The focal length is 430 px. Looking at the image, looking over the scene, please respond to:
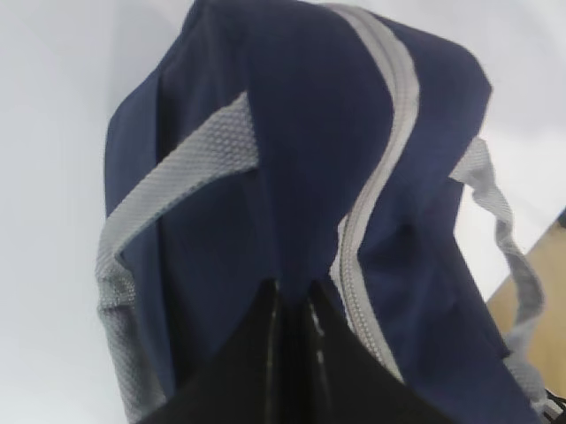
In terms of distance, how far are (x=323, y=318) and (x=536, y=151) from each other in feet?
1.260

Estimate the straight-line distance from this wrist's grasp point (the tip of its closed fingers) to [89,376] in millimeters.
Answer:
237

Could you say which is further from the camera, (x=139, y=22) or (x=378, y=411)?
(x=139, y=22)

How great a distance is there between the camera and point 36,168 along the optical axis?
0.297 metres

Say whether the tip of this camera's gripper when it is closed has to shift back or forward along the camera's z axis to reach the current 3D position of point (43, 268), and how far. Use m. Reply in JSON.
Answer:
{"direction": "forward", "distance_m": 0.174}

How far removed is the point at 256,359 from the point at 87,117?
273 millimetres

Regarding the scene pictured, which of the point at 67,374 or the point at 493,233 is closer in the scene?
the point at 67,374

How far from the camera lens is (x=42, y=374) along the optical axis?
29.0 centimetres

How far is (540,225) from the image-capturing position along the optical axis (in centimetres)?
39.5

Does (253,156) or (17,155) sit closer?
(253,156)

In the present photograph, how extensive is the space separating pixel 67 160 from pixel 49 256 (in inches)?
2.61

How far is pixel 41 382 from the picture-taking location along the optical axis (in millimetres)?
290

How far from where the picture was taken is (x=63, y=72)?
30.3 centimetres

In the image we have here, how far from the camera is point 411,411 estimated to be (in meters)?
0.063

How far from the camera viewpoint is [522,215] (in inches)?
15.34

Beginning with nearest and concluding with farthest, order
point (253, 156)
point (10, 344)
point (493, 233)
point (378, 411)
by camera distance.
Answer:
point (378, 411) < point (253, 156) < point (10, 344) < point (493, 233)

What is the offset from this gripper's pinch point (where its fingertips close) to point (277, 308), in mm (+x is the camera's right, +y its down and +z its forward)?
(-4, -10, -22)

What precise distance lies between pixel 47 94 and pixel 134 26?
0.077 metres

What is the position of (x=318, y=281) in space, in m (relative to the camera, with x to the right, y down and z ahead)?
(0.009, 0.022, 0.114)

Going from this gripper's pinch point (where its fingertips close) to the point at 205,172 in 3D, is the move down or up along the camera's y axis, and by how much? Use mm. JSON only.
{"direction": "up", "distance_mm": 42}

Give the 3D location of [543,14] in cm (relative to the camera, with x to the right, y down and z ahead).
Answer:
(24.9, -17.6, 42.0)

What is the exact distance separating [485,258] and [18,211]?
363 mm

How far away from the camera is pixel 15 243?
29.2 cm

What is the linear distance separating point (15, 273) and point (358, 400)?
0.962ft

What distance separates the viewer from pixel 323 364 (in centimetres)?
7.7

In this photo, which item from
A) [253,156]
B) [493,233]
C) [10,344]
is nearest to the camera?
[253,156]

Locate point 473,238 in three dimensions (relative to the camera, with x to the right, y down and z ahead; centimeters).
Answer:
(16.3, 3.5, 37.6)
